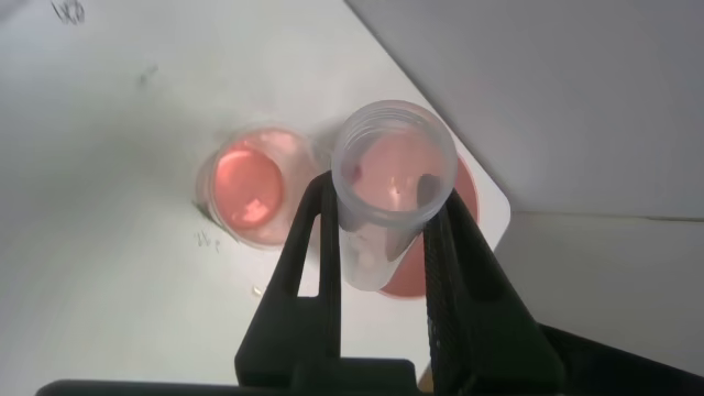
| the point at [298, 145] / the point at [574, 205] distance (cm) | 32 |
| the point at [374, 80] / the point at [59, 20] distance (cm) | 26 |
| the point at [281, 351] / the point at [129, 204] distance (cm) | 26 |
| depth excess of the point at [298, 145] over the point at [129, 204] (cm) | 6 |
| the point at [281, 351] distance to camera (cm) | 7 |
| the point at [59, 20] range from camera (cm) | 26 |
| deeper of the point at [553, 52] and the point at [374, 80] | point at [374, 80] |
